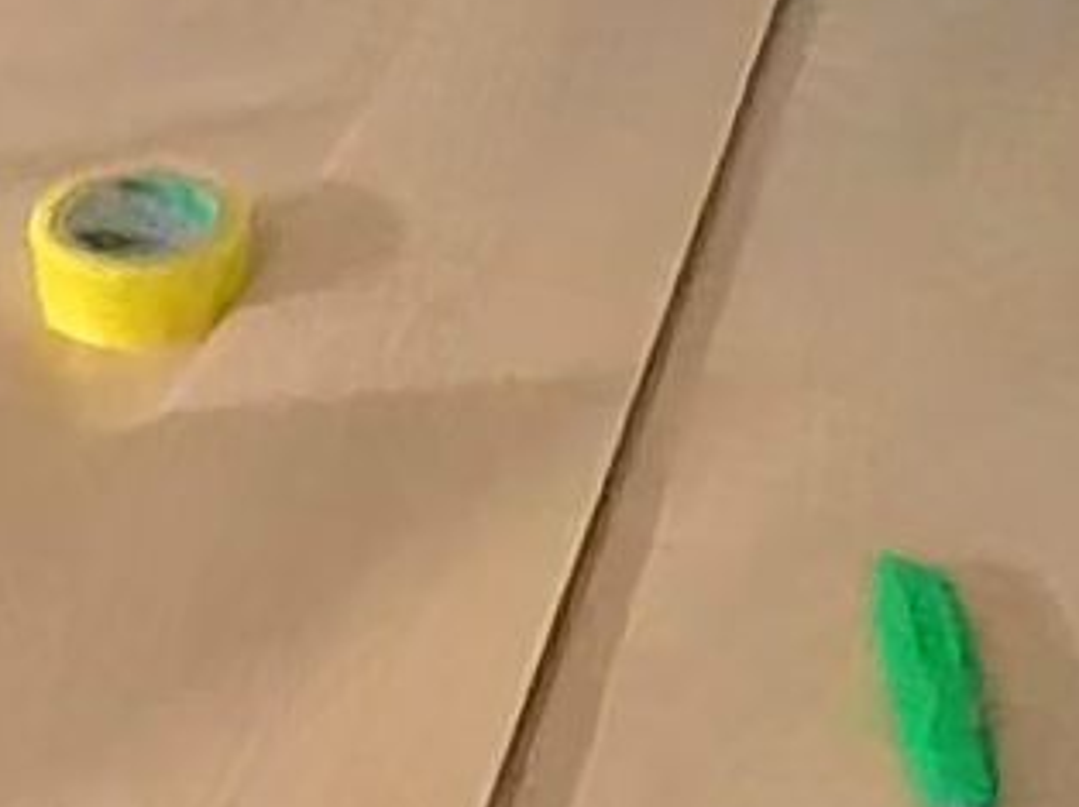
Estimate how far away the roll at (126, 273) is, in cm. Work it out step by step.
Edge pixels: (26, 260), (252, 260)
Real span ≈ 11.5 cm
Span in pixels = 252 - 26 = 226 px
Focal length ≈ 2050 px
Depth = focal length × real span / span in pixels = 2050 × 11.5 / 226 = 104.3 cm
